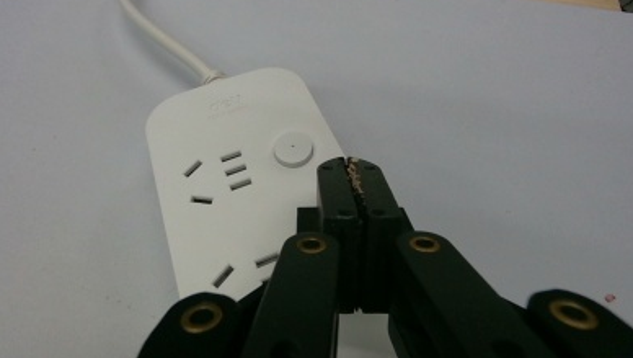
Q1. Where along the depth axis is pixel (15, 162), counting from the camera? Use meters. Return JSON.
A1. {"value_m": 0.168}

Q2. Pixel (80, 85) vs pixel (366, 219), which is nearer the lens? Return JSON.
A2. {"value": "pixel (366, 219)"}

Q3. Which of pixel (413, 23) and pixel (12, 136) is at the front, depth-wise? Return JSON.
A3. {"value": "pixel (12, 136)"}

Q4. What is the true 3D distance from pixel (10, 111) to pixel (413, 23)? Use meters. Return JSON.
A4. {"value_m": 0.230}

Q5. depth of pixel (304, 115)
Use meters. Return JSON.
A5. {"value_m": 0.140}

